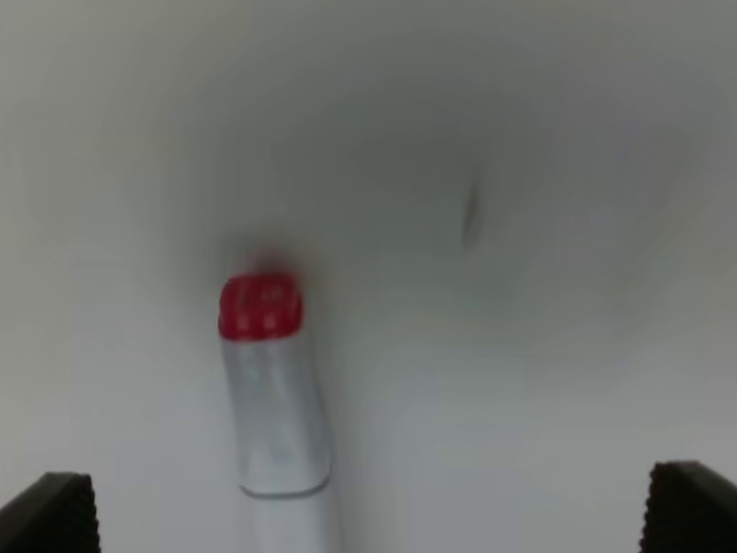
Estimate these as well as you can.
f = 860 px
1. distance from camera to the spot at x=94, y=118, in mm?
Roughly 136 mm from the viewpoint.
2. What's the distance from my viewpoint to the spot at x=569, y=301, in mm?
The depth is 148 mm.
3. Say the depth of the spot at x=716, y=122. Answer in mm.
134 mm, roughly.
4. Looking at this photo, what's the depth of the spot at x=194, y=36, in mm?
Roughly 130 mm.
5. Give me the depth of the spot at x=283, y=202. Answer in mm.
I'd estimate 142 mm.
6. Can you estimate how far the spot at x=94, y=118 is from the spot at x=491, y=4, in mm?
Close to 64 mm.
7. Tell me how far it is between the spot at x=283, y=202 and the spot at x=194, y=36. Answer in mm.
Just about 30 mm.
